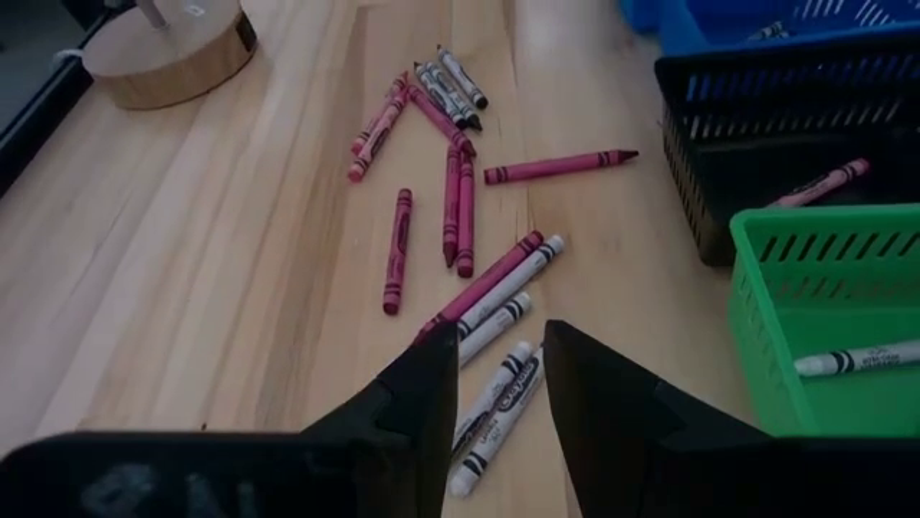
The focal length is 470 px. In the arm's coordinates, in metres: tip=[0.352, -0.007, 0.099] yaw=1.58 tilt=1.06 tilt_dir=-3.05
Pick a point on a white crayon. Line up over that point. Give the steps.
White crayon: pixel (525, 383)
Where the gripper would land: (525, 472)
Offset right in the picture ≈ 0.003 m
Offset up in the picture ≈ 0.034 m
Picture right, in the arm's axes = (cos(yaw), sin(yaw)) = (cos(1.58), sin(1.58)) = (-0.009, 1.000)
Picture up, in the arm's axes = (-sin(yaw), cos(yaw)) = (-1.000, -0.009)
Move = offset right * picture right + offset up * picture up = 0.003 * (-0.009, 1.000) + 0.034 * (-1.000, -0.009) = (-0.034, 0.003) m
Goal = tip + move = (0.352, -0.007) + (-0.034, 0.003) = (0.318, -0.004) m
Length of the move = sqrt((-0.034)^2 + 0.003^2) = 0.034 m
Lined up to begin with (within 0.02 m)? 0.034 >= 0.02, so no
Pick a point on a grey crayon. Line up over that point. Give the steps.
Grey crayon: pixel (446, 56)
Where the gripper would land: (525, 472)
Offset right in the picture ≈ -0.035 m
Offset up in the picture ≈ 0.295 m
Picture right, in the arm's axes = (cos(yaw), sin(yaw)) = (cos(1.58), sin(1.58)) = (-0.009, 1.000)
Picture up, in the arm's axes = (-sin(yaw), cos(yaw)) = (-1.000, -0.009)
Move = offset right * picture right + offset up * picture up = -0.035 * (-0.009, 1.000) + 0.295 * (-1.000, -0.009) = (-0.295, -0.038) m
Goal = tip + move = (0.352, -0.007) + (-0.295, -0.038) = (0.057, -0.045) m
Length of the move = sqrt((-0.295)^2 + (-0.038)^2) = 0.297 m
Lined up to begin with (within 0.02 m)? 0.297 >= 0.02, so no
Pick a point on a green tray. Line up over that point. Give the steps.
Green tray: pixel (825, 282)
Where the gripper would land: (525, 472)
Offset right in the picture ≈ 0.134 m
Offset up in the picture ≈ 0.065 m
Picture right, in the arm's axes = (cos(yaw), sin(yaw)) = (cos(1.58), sin(1.58)) = (-0.009, 1.000)
Picture up, in the arm's axes = (-sin(yaw), cos(yaw)) = (-1.000, -0.009)
Move = offset right * picture right + offset up * picture up = 0.134 * (-0.009, 1.000) + 0.065 * (-1.000, -0.009) = (-0.066, 0.133) m
Goal = tip + move = (0.352, -0.007) + (-0.066, 0.133) = (0.286, 0.126) m
Length of the move = sqrt((-0.066)^2 + 0.133^2) = 0.148 m
Lined up to begin with (within 0.02 m)? 0.148 >= 0.02, so no
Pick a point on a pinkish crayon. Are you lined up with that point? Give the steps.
Pinkish crayon: pixel (548, 167)
Where the gripper would land: (525, 472)
Offset right in the picture ≈ 0.028 m
Offset up in the picture ≈ 0.166 m
Picture right, in the arm's axes = (cos(yaw), sin(yaw)) = (cos(1.58), sin(1.58)) = (-0.009, 1.000)
Picture up, in the arm's axes = (-sin(yaw), cos(yaw)) = (-1.000, -0.009)
Move = offset right * picture right + offset up * picture up = 0.028 * (-0.009, 1.000) + 0.166 * (-1.000, -0.009) = (-0.166, 0.027) m
Goal = tip + move = (0.352, -0.007) + (-0.166, 0.027) = (0.186, 0.020) m
Length of the move = sqrt((-0.166)^2 + 0.027^2) = 0.168 m
Lined up (within 0.02 m)? 0.168 >= 0.02, so no
